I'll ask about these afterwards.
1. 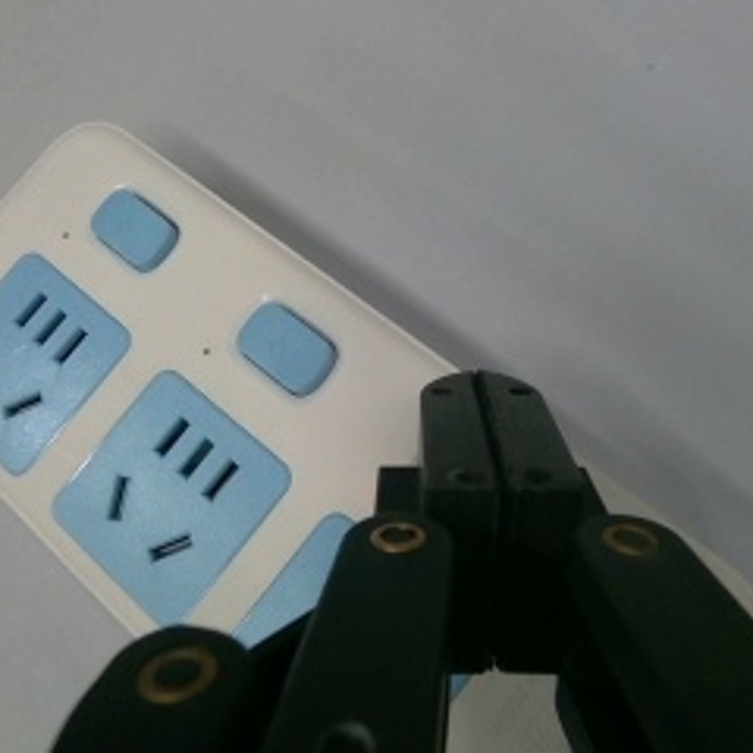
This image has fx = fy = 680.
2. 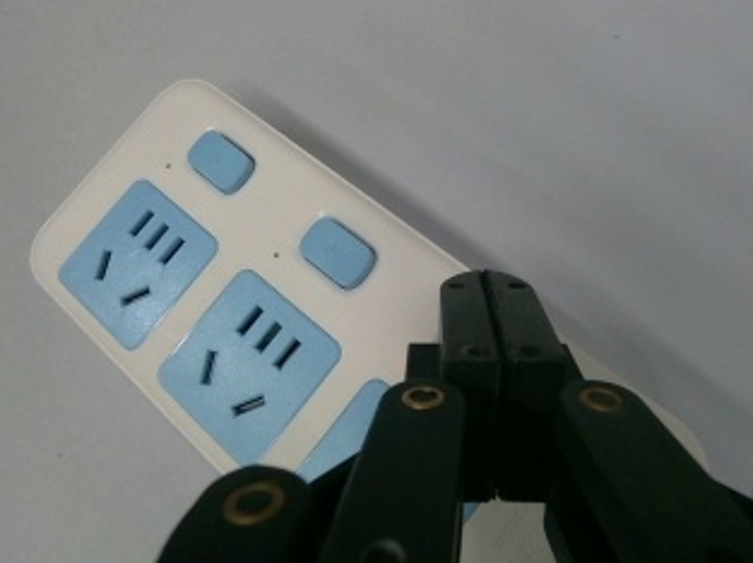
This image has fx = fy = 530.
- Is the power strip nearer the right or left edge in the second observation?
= left
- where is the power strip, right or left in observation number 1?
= left
